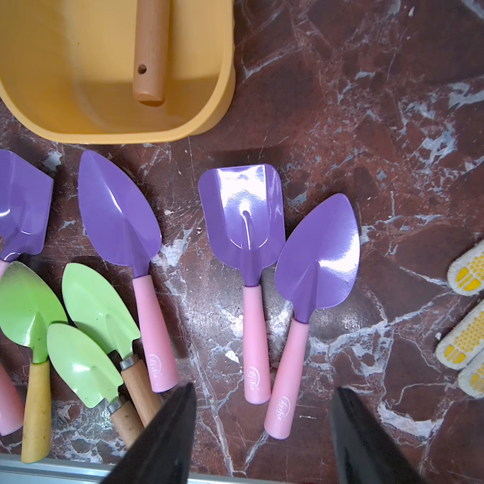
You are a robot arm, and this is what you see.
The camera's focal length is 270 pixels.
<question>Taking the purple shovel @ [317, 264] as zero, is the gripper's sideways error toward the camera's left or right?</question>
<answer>left</answer>
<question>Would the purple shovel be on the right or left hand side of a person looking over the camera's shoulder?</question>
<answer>right</answer>
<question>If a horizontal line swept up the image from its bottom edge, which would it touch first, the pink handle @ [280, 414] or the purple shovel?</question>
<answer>the pink handle</answer>
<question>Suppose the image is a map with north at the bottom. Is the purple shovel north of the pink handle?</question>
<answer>no</answer>
